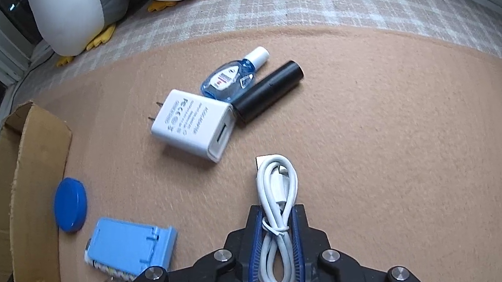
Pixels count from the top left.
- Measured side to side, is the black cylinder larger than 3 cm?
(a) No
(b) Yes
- a
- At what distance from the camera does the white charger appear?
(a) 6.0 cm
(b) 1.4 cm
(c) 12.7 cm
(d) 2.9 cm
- c
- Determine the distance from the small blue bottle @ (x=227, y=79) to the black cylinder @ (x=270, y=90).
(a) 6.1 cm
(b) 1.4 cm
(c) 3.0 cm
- c
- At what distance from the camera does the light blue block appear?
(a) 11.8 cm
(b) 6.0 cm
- a
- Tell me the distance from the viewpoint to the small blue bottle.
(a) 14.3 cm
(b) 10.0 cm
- a
